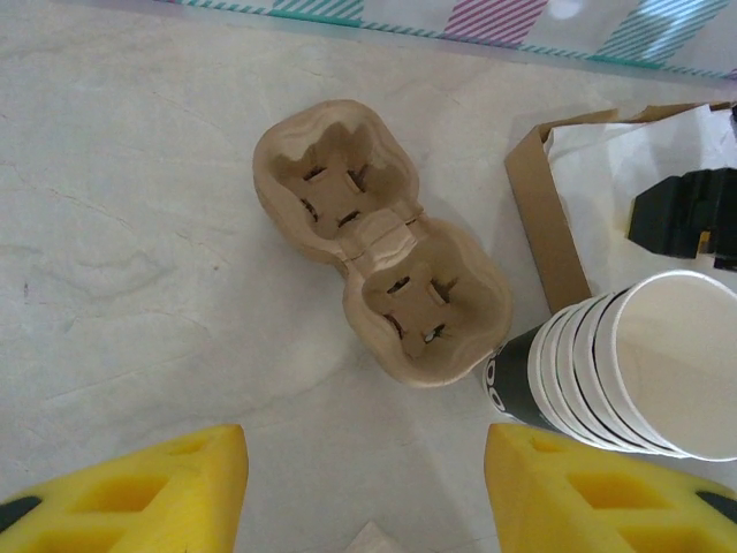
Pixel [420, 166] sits 41 centimetres from the camera.
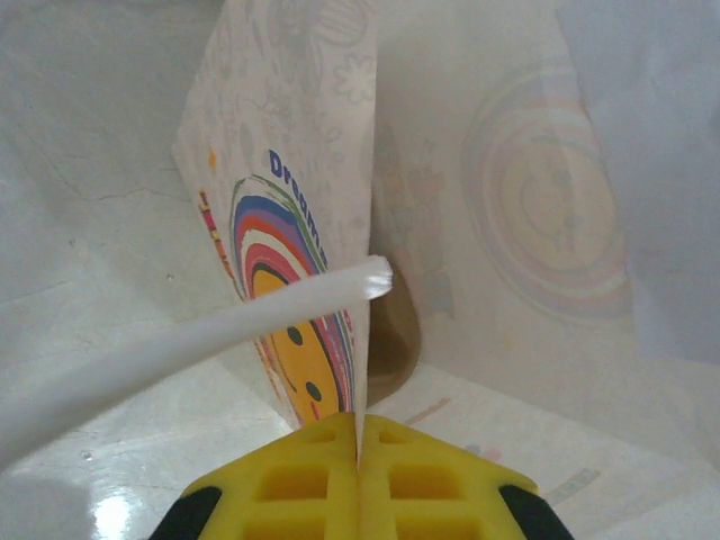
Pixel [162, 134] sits 29 centimetres from the camera.
